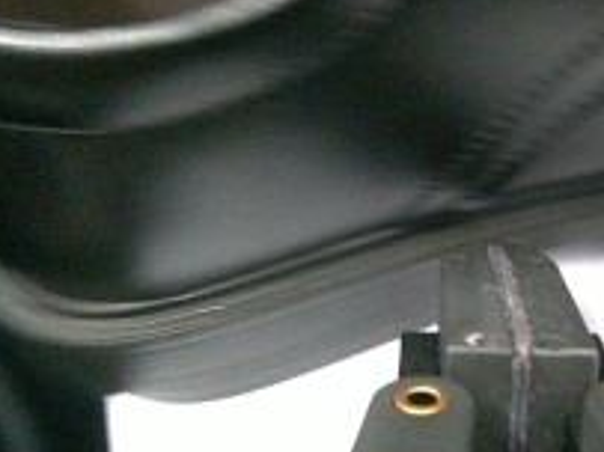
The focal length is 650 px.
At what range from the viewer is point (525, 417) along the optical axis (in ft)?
0.247

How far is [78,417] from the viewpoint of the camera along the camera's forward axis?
0.275 m

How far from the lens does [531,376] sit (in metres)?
0.074

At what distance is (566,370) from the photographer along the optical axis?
0.073m

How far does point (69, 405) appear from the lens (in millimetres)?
277
